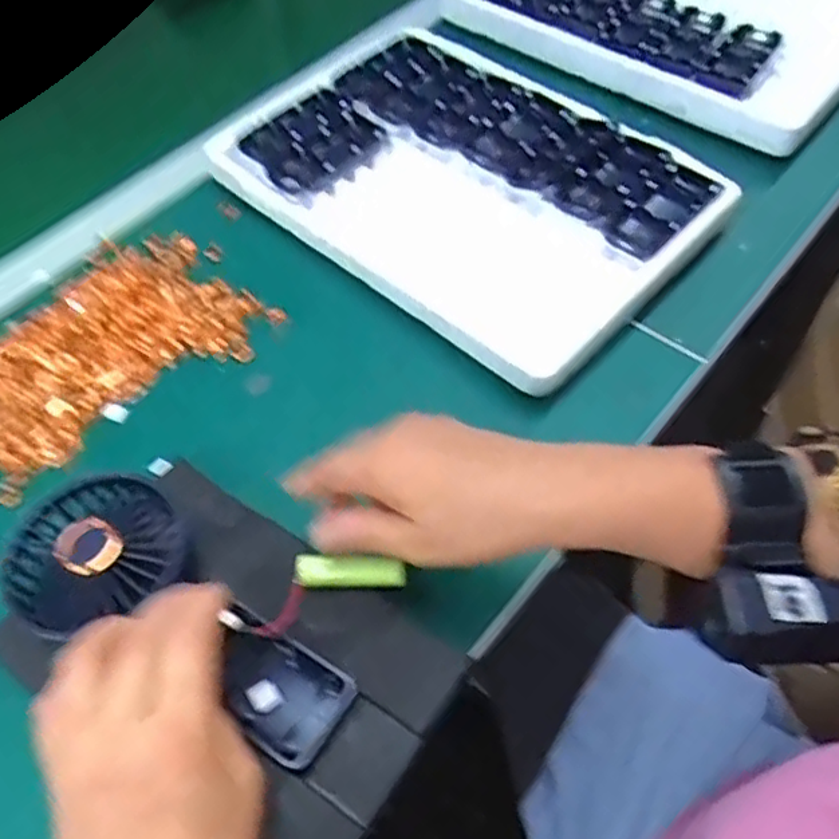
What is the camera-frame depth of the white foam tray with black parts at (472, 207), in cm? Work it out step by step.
Opposite edges: (298, 75), (642, 309)
True size across the view ≈ 30.8 cm
Size in the image = √((642 − 298)² + (309 − 75)²) = 416 px
Focal length ≈ 760 px
Depth = focal length × true size ÷ size in the image = 760 × 30.8 ÷ 416 = 56.3 cm
